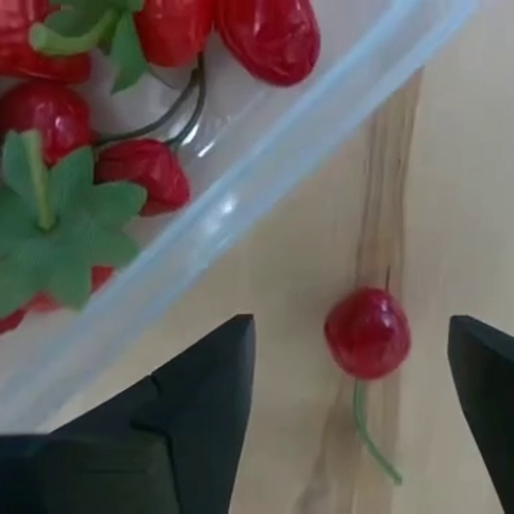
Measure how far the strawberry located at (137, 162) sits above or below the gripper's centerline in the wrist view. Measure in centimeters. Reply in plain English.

You need 4 centimetres up.

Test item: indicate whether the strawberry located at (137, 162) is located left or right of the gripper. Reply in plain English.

From what I can see, left.

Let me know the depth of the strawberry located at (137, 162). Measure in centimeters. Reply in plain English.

Maybe 11 centimetres.

